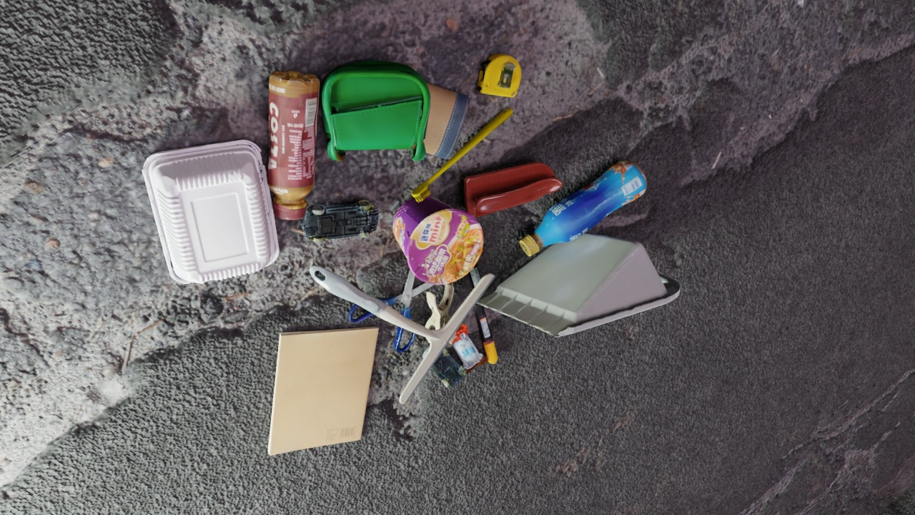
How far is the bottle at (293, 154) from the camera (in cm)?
79.4
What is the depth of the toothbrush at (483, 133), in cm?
90.6
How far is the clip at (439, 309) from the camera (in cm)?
101.2
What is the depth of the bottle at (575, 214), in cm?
102.8
